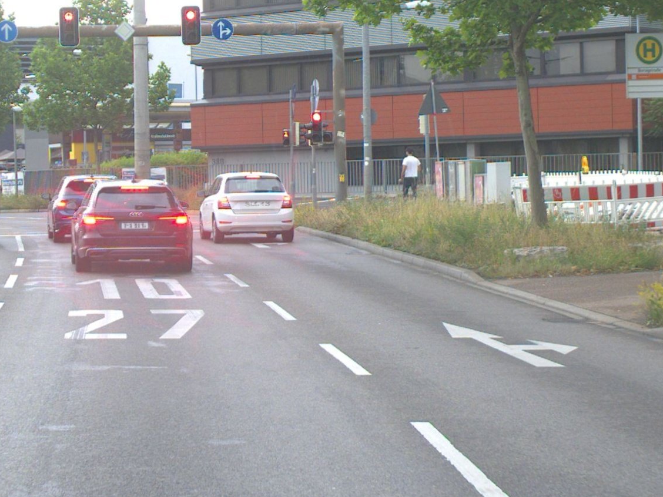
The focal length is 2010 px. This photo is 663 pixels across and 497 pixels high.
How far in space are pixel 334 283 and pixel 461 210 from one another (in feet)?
38.1

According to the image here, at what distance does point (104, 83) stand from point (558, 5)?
152ft

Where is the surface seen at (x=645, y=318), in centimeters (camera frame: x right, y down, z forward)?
(331, 73, 2143)

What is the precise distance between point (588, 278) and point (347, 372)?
1218 cm

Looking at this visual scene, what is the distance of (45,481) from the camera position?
10.0 meters

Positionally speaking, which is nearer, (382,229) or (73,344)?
(73,344)

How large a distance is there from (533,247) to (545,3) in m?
3.55

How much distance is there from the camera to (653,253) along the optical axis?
95.3ft

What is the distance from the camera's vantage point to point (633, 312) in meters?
22.2

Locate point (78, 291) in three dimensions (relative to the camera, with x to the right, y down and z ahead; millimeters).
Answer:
(-3229, 548, 25631)

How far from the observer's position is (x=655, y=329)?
20.3 m

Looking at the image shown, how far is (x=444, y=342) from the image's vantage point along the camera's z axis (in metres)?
18.6

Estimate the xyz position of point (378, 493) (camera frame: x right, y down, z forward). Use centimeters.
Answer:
(22, 118, 982)

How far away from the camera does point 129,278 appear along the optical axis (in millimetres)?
28182

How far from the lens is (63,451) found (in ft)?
36.1

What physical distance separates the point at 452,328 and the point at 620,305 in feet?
12.3

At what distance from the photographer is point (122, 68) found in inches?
3003

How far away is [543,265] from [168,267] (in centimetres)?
555

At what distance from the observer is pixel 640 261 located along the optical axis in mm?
28902
